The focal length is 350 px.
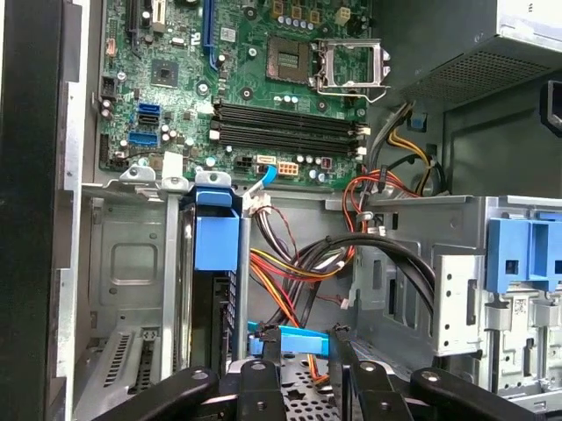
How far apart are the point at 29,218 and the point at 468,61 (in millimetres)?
301

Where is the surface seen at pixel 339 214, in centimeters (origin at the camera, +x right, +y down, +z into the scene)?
(6.1, 0.0, 36.2)

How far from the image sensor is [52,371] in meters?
0.139

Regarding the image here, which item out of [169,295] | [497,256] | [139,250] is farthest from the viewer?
[139,250]

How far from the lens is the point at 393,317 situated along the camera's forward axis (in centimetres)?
31.8

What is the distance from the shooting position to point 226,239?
0.570 ft

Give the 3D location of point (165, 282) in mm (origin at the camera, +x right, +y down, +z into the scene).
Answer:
(-56, 33, 168)

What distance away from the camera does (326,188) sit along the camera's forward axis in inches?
13.89

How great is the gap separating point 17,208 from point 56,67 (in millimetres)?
57

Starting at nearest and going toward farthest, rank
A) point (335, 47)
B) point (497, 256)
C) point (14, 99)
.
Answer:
point (14, 99), point (497, 256), point (335, 47)

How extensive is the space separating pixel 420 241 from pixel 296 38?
0.736ft

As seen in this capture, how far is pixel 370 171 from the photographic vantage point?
1.088 feet

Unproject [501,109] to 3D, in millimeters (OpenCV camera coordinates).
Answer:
(211, -101, 327)

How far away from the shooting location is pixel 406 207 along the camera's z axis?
0.296 meters

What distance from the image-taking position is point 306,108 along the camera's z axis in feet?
1.110

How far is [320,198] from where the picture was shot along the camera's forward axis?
0.354 m

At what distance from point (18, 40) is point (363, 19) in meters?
0.309

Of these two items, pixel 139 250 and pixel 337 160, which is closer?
pixel 139 250

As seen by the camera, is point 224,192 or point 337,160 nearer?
point 224,192

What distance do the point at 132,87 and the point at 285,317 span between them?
229 mm

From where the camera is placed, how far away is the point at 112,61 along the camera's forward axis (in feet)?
0.934

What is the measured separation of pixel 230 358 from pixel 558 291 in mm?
226

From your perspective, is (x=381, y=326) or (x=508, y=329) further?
(x=381, y=326)
